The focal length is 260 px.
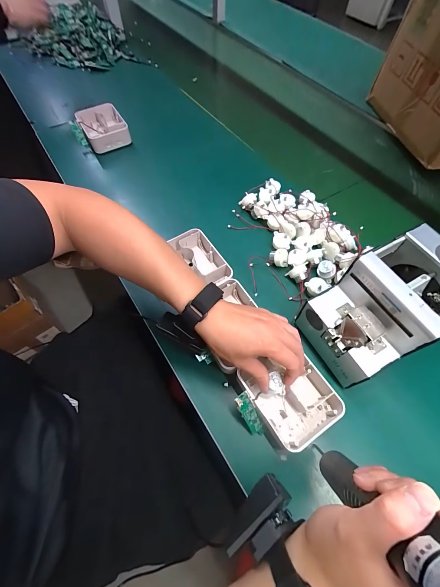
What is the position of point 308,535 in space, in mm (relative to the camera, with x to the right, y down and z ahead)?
(70, 191, 201)

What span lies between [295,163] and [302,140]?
6.2cm

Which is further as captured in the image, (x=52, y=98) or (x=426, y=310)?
(x=52, y=98)

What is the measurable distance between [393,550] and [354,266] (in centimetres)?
27.7

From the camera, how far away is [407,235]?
1.132ft

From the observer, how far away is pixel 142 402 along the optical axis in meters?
0.48

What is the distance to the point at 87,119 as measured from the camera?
68.2cm

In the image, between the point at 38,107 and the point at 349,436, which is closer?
the point at 349,436

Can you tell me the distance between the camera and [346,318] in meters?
0.34

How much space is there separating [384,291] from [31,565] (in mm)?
496

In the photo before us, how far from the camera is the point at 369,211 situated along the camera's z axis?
2.010 ft

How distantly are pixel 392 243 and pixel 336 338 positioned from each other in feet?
0.47

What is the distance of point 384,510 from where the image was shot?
0.532ft

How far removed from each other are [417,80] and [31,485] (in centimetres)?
106.0

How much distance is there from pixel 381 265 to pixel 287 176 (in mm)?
665

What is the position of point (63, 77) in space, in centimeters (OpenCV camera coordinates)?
(-53.8, -74.2, 93.1)

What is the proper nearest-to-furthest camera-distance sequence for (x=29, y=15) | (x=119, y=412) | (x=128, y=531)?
(x=128, y=531) → (x=119, y=412) → (x=29, y=15)

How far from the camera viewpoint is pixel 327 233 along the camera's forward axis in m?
0.49

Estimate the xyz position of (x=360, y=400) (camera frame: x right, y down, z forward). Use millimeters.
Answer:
(208, 159, 382)

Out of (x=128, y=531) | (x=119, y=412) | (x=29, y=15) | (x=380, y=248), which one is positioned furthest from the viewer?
(x=29, y=15)

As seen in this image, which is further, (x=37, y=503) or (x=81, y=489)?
(x=81, y=489)

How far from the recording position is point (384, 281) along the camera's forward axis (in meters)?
0.32

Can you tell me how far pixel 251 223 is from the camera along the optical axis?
0.55m
